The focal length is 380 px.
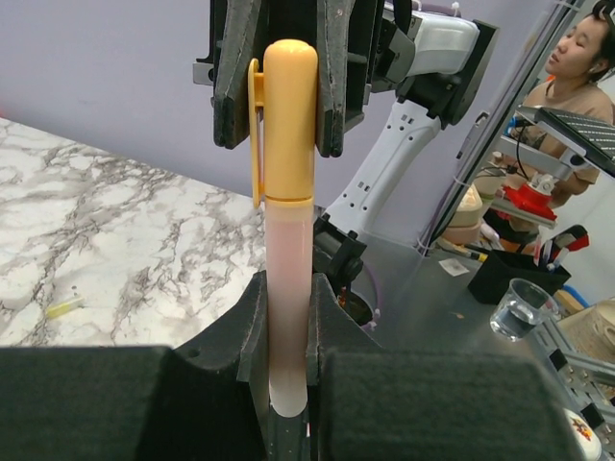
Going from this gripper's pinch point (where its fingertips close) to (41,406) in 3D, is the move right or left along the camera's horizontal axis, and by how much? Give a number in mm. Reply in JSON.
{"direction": "left", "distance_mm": 16}

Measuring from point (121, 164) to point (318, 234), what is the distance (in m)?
0.481

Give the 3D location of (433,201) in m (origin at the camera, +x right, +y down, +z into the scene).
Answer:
(0.273, -0.076, 0.835)

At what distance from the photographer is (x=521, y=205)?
1.336 metres

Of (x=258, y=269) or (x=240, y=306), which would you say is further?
(x=258, y=269)

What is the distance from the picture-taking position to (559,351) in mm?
694

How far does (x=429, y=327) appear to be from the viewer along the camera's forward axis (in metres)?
0.654

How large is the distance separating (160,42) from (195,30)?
72mm

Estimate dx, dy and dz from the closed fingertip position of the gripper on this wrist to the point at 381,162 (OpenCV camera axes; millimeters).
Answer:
(102, -115, 353)

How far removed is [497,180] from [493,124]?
379mm

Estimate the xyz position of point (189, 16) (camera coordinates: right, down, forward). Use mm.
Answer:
(-218, -394, 672)

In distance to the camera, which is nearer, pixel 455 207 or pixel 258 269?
pixel 258 269

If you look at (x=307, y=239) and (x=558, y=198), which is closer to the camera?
(x=307, y=239)

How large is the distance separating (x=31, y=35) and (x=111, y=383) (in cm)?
92.4

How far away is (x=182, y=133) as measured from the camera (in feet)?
2.575

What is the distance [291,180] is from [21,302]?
49.0cm

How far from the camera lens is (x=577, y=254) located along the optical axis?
2.702 metres

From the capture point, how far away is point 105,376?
3.3cm

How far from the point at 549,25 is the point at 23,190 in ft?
2.963

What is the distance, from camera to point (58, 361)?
0.033m

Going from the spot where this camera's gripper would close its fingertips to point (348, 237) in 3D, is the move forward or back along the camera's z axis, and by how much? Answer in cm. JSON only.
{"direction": "forward", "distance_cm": 35.7}

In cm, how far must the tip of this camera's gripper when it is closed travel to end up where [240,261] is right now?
49.9

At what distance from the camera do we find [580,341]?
1.176 m

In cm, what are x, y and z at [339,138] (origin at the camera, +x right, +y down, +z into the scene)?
(0.7, -2.4, 9.5)

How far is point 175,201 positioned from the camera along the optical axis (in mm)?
715

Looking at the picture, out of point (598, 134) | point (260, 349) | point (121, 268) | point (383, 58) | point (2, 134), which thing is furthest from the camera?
point (2, 134)

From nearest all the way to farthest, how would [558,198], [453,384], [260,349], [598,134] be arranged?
1. [453,384]
2. [260,349]
3. [598,134]
4. [558,198]
